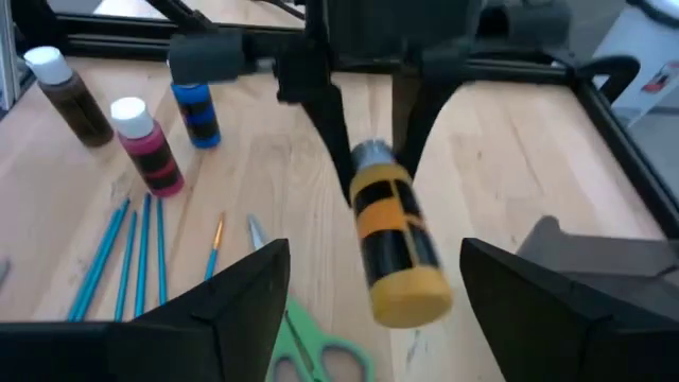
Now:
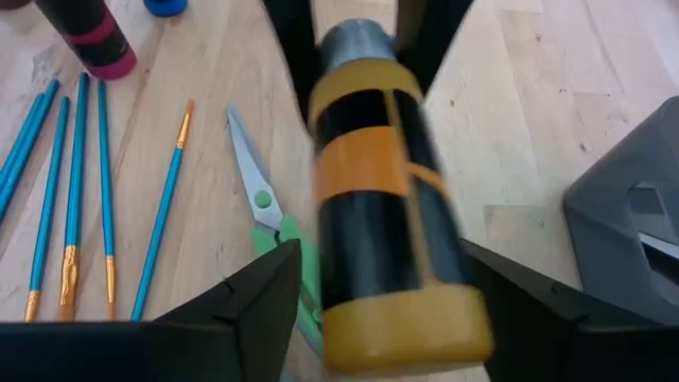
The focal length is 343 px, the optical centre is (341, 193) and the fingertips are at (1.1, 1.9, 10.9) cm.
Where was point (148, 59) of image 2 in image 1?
[191, 180]
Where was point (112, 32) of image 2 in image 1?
[173, 168]
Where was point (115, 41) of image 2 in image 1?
[173, 174]
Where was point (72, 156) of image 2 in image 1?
[139, 257]
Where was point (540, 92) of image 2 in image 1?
[481, 199]
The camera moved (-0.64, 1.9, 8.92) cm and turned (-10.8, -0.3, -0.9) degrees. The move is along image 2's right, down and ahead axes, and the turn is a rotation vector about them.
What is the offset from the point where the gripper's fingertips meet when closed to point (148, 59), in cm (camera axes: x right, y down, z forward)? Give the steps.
In image 1: (191, 180)
Lens distortion: small
With the camera's turn undone = (191, 180) rotated by (10.8, 0.3, 0.9) degrees = (190, 112)
Shift in y = 112 - 59 = 53 px
Pixels from centre = 112 - 193 = -81 px
Depth = (focal length * move down - pixels from centre * move ahead) / shift = (343 * 1.9 - (-81) * 8.92) / 53 = (651.7 - (-722.52)) / 53 = 1374.22 / 53 = 25.9 cm
Right of the camera: about -14.8 cm
Down from the camera: about -10.2 cm
From the fingertips = (right, down, depth) - fingertips = (-14.8, -10.2, 25.9) - (1.1, 1.9, 10.9) = (-15.9, -12.1, 15.0) cm
Would closing now pinch that exact spot? no
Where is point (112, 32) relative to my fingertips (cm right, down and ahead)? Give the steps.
In image 1: (173, 168)
Lens distortion: small
With the camera's turn undone = (173, 168) rotated by (10.8, 0.3, 0.9) degrees = (171, 99)
Shift in y = 99 - 32 = 67 px
Pixels from centre = 99 - 193 = -94 px
Depth = (focal length * move down - pixels from centre * move ahead) / shift = (343 * 1.9 - (-94) * 8.92) / 67 = (651.7 - (-838.48)) / 67 = 1490.18 / 67 = 22.2 cm
Right of the camera: about -15.0 cm
Down from the camera: about -10.6 cm
From the fingertips = (right, down, depth) - fingertips = (-15.0, -10.6, 22.2) - (1.1, 1.9, 10.9) = (-16.1, -12.5, 11.3) cm
Would closing now pinch that exact spot? no
